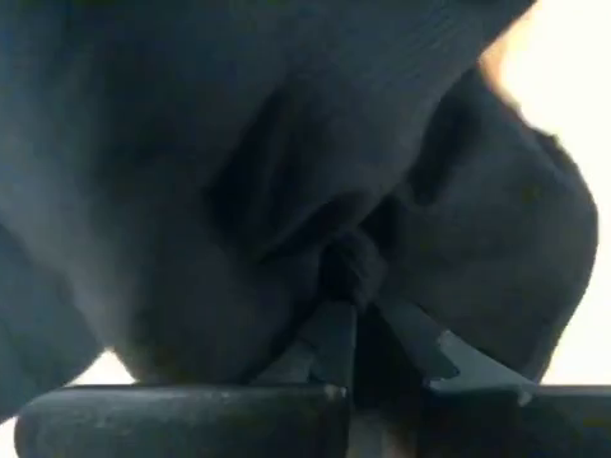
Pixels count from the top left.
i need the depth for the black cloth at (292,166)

roughly 110 millimeters

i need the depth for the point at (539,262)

roughly 109 millimeters

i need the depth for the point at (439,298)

roughly 115 millimeters

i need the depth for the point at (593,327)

roughly 102 millimeters

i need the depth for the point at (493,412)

roughly 40 millimeters

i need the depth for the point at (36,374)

roughly 135 millimeters

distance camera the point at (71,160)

roughly 116 millimeters

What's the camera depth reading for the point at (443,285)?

roughly 115 millimeters

